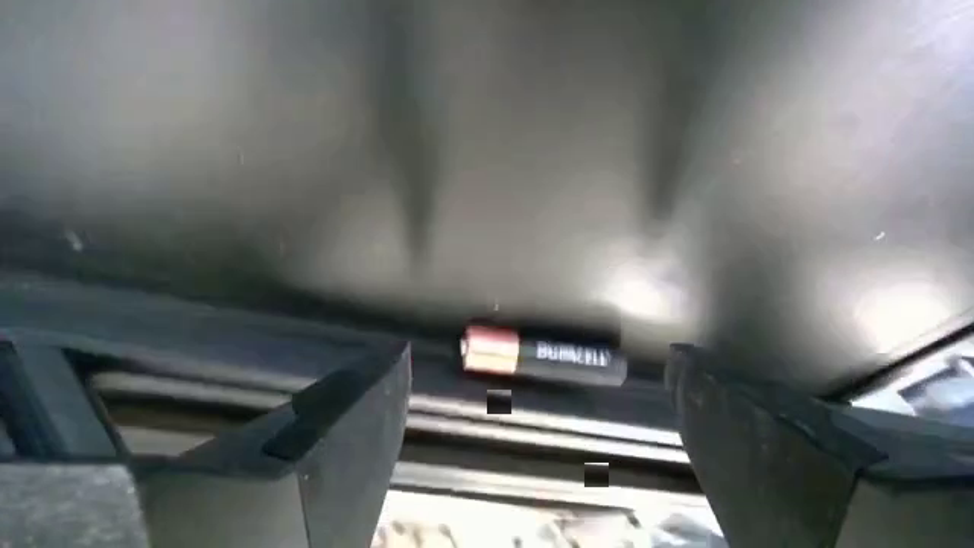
Along the gripper's pointing direction, the battery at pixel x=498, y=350 lies ahead of the fingertips by two centimetres.
